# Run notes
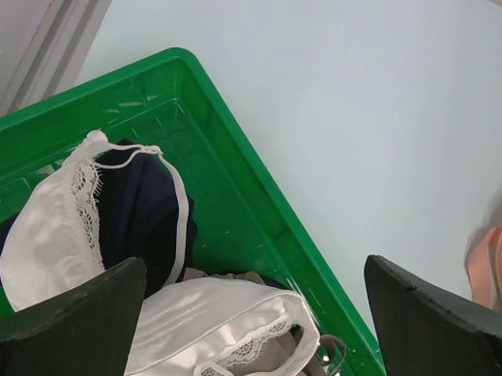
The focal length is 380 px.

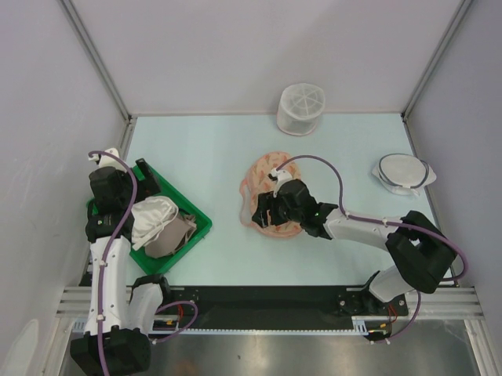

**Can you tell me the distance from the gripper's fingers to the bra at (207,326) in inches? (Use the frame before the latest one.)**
2.7

